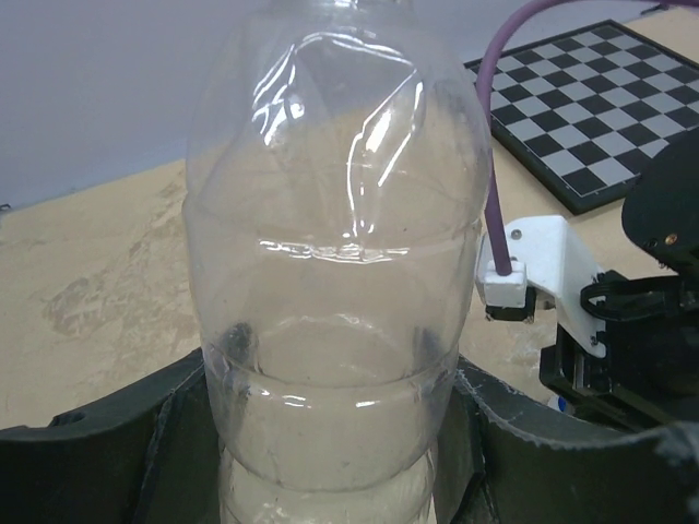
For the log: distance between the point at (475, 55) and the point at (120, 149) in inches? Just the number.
21.7
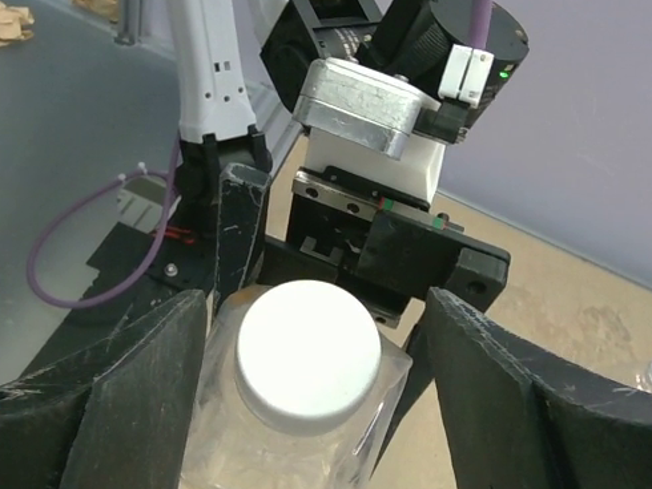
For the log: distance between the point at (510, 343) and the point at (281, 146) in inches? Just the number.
26.2
